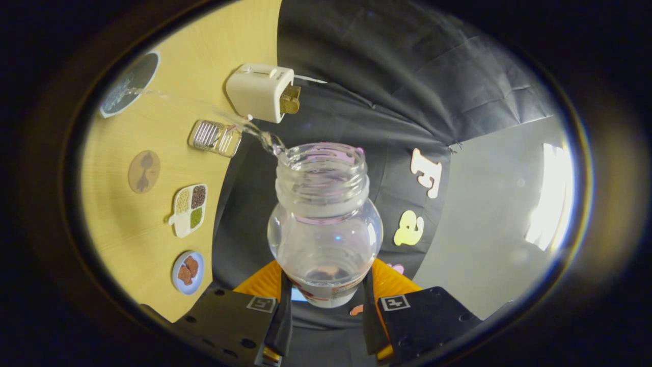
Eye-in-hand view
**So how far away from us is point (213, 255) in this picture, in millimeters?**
587

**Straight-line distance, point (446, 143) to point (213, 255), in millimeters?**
1768

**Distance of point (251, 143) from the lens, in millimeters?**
693

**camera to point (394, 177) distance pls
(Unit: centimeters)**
90

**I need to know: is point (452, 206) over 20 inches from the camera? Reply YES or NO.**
YES

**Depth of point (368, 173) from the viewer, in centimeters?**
85

